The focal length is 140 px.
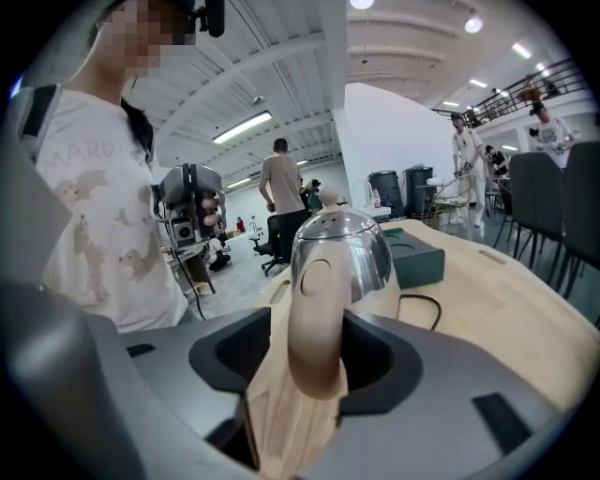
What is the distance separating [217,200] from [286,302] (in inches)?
11.87

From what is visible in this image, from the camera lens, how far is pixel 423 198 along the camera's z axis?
2226mm

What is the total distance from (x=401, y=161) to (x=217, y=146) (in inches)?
167.15

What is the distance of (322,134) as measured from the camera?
3475mm

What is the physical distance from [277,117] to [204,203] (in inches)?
131.41

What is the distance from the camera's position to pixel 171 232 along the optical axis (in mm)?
181

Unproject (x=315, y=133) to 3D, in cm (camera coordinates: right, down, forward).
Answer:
(36.0, -295.9, 336.8)

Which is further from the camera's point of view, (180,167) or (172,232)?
(172,232)

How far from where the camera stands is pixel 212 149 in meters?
2.832

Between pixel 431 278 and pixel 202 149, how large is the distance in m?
4.248

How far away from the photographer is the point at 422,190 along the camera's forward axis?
221.0 centimetres

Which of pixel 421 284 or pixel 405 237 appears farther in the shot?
pixel 405 237

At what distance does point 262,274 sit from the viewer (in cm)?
275.4

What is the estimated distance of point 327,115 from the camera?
2460 millimetres

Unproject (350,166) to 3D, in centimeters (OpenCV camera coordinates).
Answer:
(91.5, -142.3, 246.4)

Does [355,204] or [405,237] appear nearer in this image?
[405,237]

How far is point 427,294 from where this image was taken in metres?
0.240

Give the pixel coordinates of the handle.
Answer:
(313, 318)
